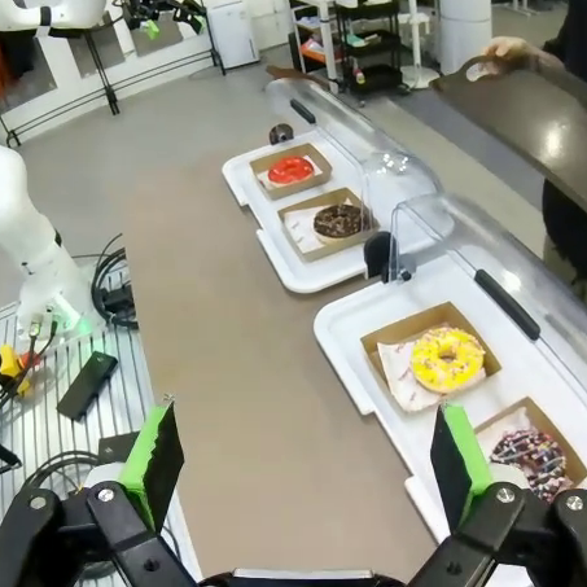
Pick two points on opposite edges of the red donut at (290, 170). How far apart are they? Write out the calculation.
Physical span ≈ 9.0 cm
Opposite edges: (269, 174), (312, 166)
Span in pixels = √((312 − 269)² + (174 − 166)²) = 44 px
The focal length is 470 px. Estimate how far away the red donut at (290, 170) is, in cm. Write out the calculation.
Depth = focal length × physical span ÷ span in pixels = 470 × 9.0 ÷ 44 = 96.1 cm
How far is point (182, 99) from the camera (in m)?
3.798
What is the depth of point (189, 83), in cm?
404.2
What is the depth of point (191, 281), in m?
0.799
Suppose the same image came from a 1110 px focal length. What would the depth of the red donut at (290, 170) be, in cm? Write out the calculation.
Depth = focal length × physical span ÷ span in pixels = 1110 × 9.0 ÷ 44 = 227.0 cm
